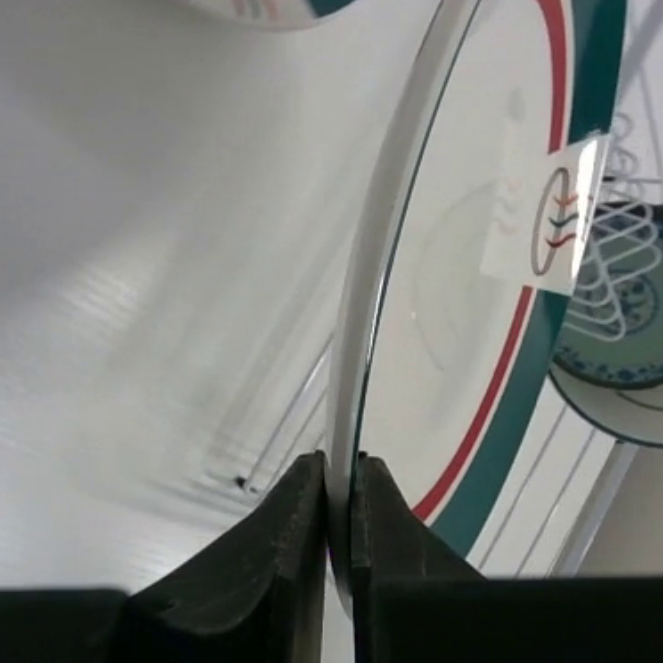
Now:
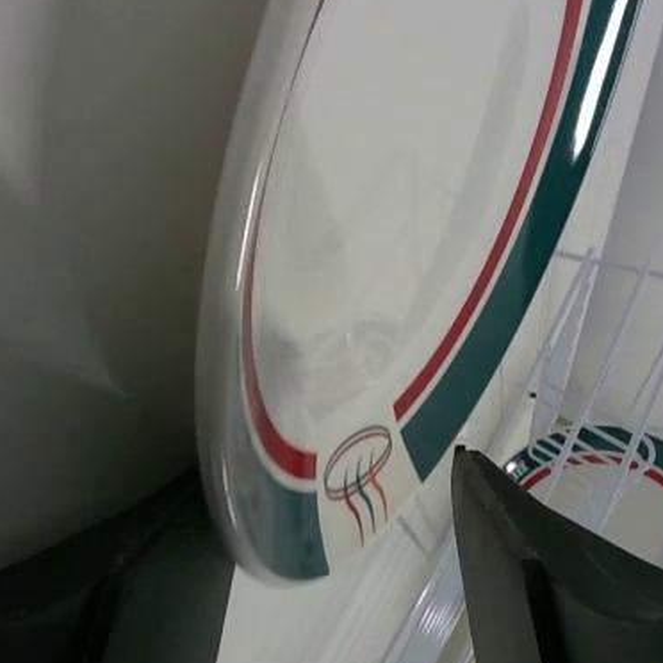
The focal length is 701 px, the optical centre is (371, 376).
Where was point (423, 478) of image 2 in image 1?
[318, 15]
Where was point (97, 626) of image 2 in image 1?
on the gripper
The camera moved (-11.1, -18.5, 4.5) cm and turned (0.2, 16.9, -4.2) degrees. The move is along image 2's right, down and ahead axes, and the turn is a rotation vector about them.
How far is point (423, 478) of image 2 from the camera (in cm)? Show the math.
Match in image 1: (318, 15)
Lens distortion: small
Corrected for the turn = (318, 15) rotated by (-0.2, -16.9, 4.2) degrees = (129, -16)
Parallax in y = -16 - 478 = -494 px
Pixels from centre = -16 - 376 = -392 px
Depth = (focal length * move down - pixels from centre * move ahead) / parallax = (701 * (-18.5) - (-392) * 4.5) / (-494) = (-12968.5 - (-1764)) / (-494) = -11204.5 / (-494) = 22.7 cm
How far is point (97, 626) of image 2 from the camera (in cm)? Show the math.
Match in image 1: it moves with the camera, so can't triangulate
Estimated depth ~ 7.0 cm
